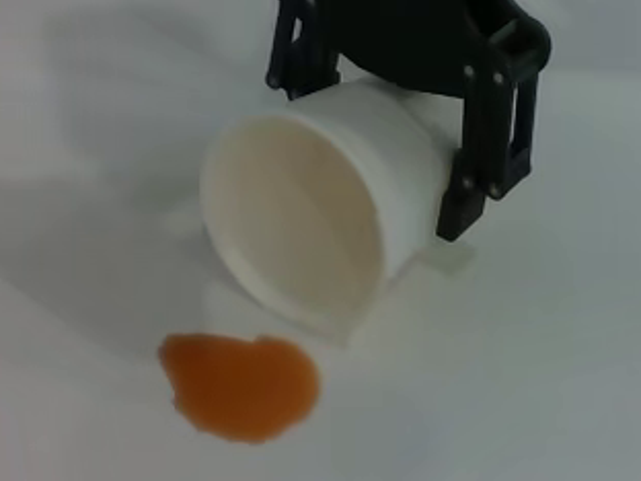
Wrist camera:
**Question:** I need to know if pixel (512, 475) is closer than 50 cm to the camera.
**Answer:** yes

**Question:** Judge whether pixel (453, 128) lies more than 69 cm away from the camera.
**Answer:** no

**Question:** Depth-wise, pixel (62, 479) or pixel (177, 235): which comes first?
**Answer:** pixel (62, 479)

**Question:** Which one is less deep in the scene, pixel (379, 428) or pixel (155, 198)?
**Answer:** pixel (379, 428)

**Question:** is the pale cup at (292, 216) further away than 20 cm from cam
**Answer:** yes

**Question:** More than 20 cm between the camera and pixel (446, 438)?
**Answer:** yes

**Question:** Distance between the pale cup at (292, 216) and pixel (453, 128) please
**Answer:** 6.0 cm

